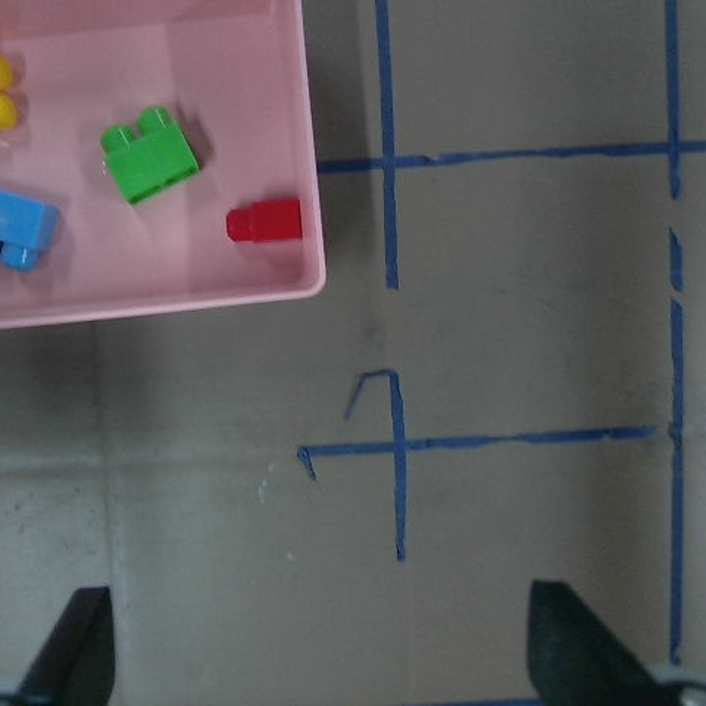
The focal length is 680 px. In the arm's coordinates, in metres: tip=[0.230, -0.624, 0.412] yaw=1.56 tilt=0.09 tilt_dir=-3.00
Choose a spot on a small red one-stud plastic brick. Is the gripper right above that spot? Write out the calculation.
Small red one-stud plastic brick: at (271, 221)
Spot straight below the gripper: (289, 417)
Offset right in the picture ~ -0.012 m
Offset up in the picture ~ 0.158 m
Picture right, in the arm's axes = (cos(yaw), sin(yaw)) = (cos(1.56), sin(1.56)) = (0.011, 1.000)
Picture up, in the arm's axes = (-sin(yaw), cos(yaw)) = (-1.000, 0.011)
Move = offset right * picture right + offset up * picture up = -0.012 * (0.011, 1.000) + 0.158 * (-1.000, 0.011) = (-0.158, -0.010) m
Target = tip + move = (0.230, -0.624) + (-0.158, -0.010) = (0.072, -0.634) m
Distance to move = sqrt((-0.158)**2 + (-0.010)**2) = 0.158 m
Lined up (within 0.02 m)? 0.158 >= 0.02, so no
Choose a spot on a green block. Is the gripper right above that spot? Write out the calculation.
Green block: at (150, 162)
Spot straight below the gripper: (289, 417)
Offset right in the picture ~ -0.104 m
Offset up in the picture ~ 0.204 m
Picture right, in the arm's axes = (cos(yaw), sin(yaw)) = (cos(1.56), sin(1.56)) = (0.011, 1.000)
Picture up, in the arm's axes = (-sin(yaw), cos(yaw)) = (-1.000, 0.011)
Move = offset right * picture right + offset up * picture up = -0.104 * (0.011, 1.000) + 0.204 * (-1.000, 0.011) = (-0.205, -0.102) m
Target = tip + move = (0.230, -0.624) + (-0.205, -0.102) = (0.025, -0.726) m
Distance to move = sqrt((-0.205)**2 + (-0.102)**2) = 0.229 m
Lined up (within 0.02 m)? 0.229 >= 0.02, so no
